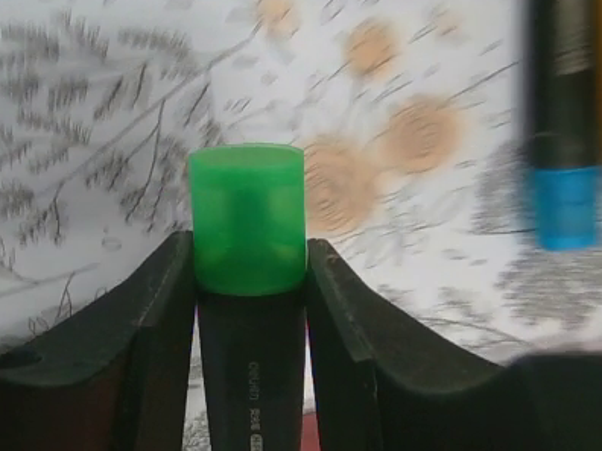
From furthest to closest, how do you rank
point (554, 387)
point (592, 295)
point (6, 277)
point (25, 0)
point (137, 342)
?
point (592, 295) → point (6, 277) → point (25, 0) → point (137, 342) → point (554, 387)

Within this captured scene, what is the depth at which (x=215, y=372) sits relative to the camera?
0.151 meters

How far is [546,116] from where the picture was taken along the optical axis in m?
0.223

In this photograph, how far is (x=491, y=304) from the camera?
257 mm

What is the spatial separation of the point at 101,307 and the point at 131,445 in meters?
0.038

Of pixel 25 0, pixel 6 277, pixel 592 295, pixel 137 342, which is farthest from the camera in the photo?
pixel 592 295

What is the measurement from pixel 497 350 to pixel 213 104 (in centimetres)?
15.9

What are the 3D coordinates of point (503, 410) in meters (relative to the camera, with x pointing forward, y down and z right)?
(0.036, 0.011, 0.012)

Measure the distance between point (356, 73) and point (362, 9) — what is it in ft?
0.075

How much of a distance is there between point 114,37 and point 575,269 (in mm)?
206

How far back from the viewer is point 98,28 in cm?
19.9

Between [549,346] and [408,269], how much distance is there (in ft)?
0.247

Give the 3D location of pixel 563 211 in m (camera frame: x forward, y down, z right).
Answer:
(0.231, -0.006, 0.098)

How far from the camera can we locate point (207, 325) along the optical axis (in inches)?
5.68

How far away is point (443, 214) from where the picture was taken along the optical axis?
0.241 m

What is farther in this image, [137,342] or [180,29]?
[180,29]

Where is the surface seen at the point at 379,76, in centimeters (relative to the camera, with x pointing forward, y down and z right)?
(22.0, -5.5, 2.9)

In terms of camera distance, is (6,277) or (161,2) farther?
(6,277)

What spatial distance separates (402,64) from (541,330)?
130 mm

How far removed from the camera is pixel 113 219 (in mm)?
221

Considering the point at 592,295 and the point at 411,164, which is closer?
the point at 411,164

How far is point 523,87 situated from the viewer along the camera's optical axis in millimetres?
231

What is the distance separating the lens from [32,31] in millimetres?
196
